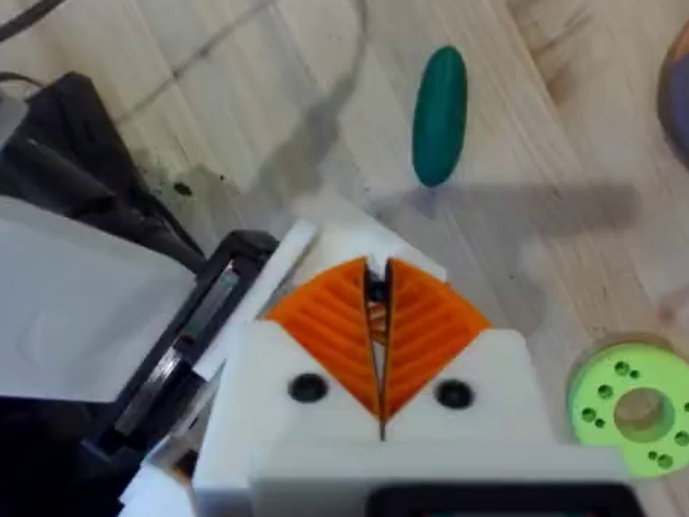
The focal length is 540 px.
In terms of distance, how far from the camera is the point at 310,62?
0.38 m

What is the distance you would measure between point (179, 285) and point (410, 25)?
0.26m

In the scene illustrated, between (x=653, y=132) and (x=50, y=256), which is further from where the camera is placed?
(x=653, y=132)

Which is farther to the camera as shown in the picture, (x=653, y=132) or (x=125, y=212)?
(x=653, y=132)

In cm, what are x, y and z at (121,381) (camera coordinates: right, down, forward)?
(-8.1, 4.4, 19.9)

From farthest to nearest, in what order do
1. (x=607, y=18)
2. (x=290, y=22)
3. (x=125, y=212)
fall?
1. (x=290, y=22)
2. (x=607, y=18)
3. (x=125, y=212)

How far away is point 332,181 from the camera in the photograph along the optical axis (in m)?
0.39

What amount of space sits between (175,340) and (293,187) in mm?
208

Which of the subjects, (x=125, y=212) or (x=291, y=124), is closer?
(x=125, y=212)

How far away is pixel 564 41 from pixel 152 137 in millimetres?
301

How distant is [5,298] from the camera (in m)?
0.15

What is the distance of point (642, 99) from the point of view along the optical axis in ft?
1.13

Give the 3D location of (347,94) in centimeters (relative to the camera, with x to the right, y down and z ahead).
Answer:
(0.2, -11.6, 37.8)

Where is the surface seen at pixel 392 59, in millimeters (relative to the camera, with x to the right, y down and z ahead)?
(34, -138, 369)

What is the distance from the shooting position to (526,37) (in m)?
0.35

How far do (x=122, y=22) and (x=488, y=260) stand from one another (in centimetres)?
31.9

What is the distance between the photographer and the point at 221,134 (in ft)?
1.30

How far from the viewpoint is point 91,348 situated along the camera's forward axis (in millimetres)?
182

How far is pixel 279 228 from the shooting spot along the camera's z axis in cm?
39.7

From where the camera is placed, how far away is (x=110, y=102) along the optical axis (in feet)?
1.34

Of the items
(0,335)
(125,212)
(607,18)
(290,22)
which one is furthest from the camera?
(290,22)

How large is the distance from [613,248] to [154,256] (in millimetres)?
300

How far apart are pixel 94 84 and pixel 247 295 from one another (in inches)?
11.65
